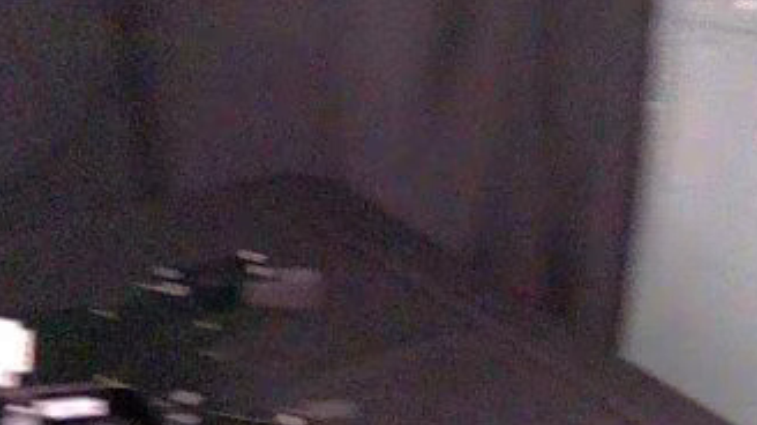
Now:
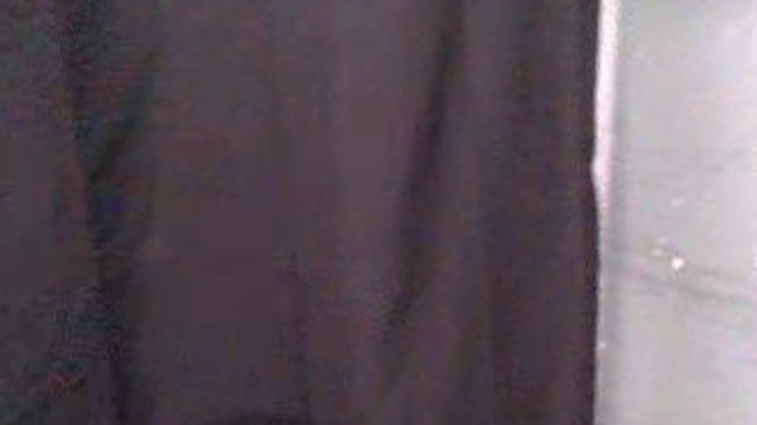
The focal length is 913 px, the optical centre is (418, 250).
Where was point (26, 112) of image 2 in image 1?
out of view
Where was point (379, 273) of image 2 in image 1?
[418, 20]
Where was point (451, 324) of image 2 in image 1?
[494, 80]
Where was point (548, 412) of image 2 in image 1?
[594, 177]
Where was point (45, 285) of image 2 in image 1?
[53, 17]
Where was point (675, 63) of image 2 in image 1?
out of view
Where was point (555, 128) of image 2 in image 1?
out of view
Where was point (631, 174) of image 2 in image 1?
out of view
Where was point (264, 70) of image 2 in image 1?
out of view
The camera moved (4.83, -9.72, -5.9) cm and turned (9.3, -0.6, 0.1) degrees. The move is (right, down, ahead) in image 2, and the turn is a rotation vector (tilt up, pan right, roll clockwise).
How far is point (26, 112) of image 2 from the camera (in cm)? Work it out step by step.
Same point in image 1: out of view, so can't triangulate
Estimated depth: about 75.6 cm
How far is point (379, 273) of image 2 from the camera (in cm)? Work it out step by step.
Same point in image 1: (418, 20)
Lens distortion: small
With the camera's turn undone = (418, 20) rotated by (-9.3, 0.6, -0.1) degrees = (427, 173)
Shift in y = 173 - 273 = -100 px
Pixels from centre = 173 - 250 = -77 px
Depth = (focal length * move down - pixels from centre * move ahead) / shift = (913 * (-9.72) - (-77) * (-5.9)) / (-100) = (-8874.36 - 454.3) / (-100) = -9328.66 / (-100) = 93.3 cm
